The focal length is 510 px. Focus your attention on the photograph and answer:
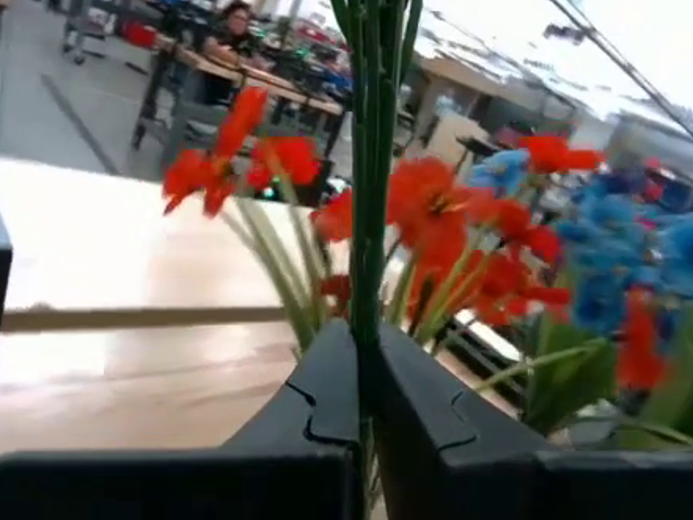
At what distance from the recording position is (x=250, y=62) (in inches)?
128.93

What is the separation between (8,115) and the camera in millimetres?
2947

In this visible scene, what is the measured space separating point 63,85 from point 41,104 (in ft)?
2.279

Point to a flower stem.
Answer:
[365, 162]

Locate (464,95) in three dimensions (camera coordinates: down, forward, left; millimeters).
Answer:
(-1463, 4565, -1038)

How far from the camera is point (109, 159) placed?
2931 millimetres

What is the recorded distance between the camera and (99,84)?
13.864 feet

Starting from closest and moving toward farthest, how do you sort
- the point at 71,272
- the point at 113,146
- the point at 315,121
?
the point at 71,272 < the point at 113,146 < the point at 315,121

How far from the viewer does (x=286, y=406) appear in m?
0.069

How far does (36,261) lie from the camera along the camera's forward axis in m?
0.270

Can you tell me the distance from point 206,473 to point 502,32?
16.398 ft

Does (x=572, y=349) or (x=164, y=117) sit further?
(x=164, y=117)

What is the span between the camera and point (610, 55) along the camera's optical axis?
430.7 centimetres

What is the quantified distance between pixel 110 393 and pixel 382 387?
1.286ft

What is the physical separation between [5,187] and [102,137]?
10.768 feet

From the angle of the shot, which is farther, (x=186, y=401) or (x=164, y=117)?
(x=164, y=117)

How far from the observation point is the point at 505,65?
4480 millimetres

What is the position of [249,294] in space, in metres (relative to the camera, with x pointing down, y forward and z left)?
(0.023, 0.343, 0.067)
